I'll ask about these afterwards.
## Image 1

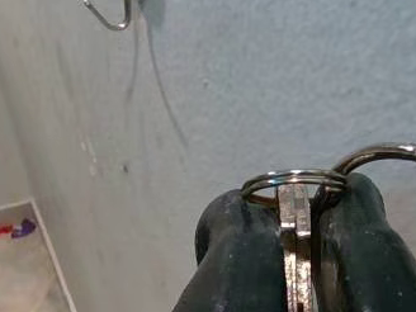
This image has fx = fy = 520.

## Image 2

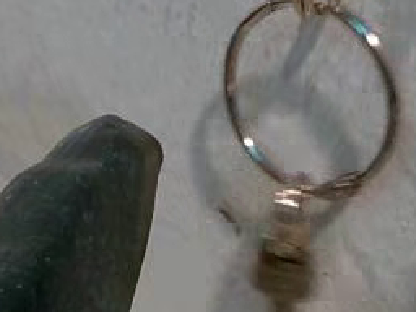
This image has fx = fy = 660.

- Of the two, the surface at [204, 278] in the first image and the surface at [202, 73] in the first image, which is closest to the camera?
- the surface at [204, 278] in the first image
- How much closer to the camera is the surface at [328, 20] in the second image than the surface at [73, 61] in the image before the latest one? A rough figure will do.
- 14 inches
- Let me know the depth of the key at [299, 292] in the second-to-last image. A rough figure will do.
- 3 inches
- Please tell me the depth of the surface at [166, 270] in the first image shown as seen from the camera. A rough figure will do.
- 13 inches
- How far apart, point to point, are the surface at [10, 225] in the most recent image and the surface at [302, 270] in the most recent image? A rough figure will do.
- 4 inches
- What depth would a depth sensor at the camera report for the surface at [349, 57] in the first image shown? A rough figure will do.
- 5 inches
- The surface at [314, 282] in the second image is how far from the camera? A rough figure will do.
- 6 inches
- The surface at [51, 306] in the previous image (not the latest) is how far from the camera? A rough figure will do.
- 52 inches
